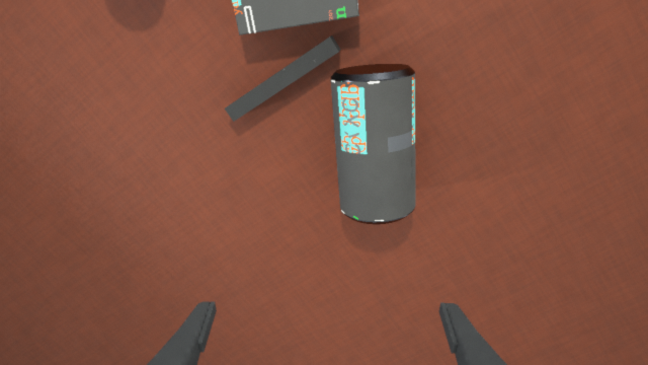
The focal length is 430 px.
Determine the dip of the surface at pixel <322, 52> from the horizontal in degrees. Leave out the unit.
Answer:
0
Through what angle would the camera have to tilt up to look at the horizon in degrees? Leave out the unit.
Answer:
67
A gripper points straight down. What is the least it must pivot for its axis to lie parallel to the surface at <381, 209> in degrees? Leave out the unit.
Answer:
86
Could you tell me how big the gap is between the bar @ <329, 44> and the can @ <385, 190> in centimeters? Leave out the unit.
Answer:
1
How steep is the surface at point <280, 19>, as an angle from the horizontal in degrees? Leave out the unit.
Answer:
0
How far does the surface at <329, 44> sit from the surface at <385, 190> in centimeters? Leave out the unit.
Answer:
12
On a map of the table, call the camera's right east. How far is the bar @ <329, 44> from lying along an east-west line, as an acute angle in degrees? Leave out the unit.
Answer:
33
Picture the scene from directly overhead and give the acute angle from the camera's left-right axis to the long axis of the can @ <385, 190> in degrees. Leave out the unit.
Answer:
85
